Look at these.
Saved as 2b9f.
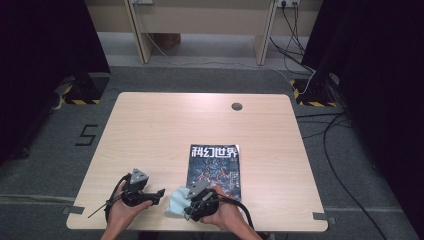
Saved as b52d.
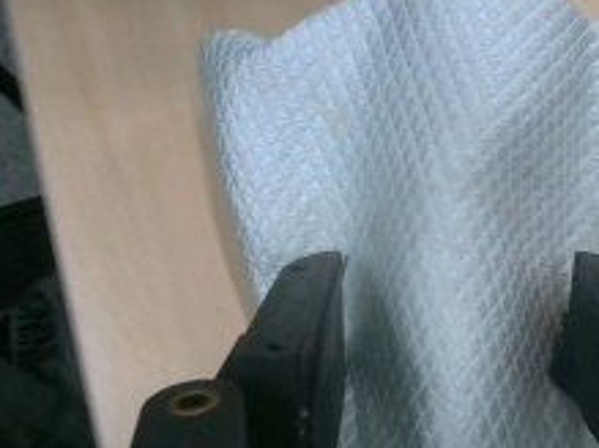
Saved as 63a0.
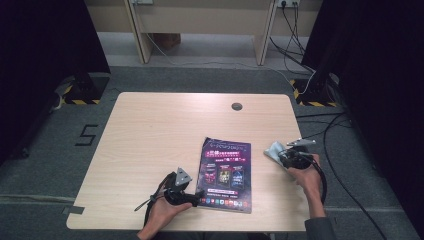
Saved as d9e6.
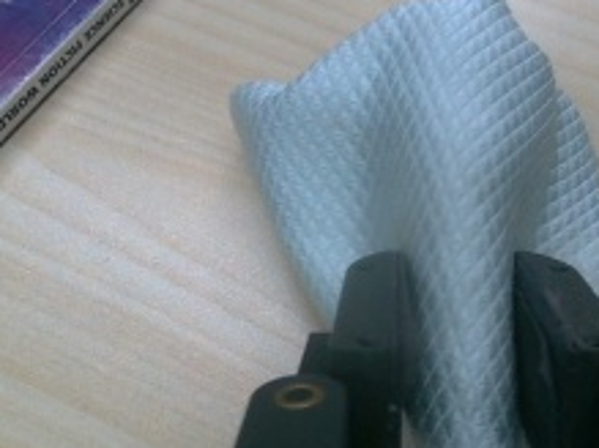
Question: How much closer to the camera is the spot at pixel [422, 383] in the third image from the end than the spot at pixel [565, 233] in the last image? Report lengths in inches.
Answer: 1.0

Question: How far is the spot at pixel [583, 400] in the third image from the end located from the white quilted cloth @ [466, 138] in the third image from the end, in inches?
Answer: 1.6

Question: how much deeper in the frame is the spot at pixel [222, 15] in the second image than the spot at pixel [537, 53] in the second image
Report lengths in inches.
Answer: 2.9

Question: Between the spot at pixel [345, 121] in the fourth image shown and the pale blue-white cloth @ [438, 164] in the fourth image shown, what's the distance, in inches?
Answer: 1.1

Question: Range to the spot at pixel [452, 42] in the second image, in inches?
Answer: 3.7

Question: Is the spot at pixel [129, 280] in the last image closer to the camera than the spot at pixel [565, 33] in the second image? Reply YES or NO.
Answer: NO

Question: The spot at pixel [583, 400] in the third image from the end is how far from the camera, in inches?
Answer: 3.0

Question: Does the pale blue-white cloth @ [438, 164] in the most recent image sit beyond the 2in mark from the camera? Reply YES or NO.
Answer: YES

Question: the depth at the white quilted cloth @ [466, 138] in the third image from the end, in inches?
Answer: 3.5

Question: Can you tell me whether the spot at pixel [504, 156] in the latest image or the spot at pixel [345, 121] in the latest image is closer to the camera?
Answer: spot at pixel [504, 156] in the latest image

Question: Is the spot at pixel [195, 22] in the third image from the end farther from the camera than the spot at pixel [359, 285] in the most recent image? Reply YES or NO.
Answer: YES

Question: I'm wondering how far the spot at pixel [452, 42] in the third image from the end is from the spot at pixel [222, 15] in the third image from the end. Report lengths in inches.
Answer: 3.4

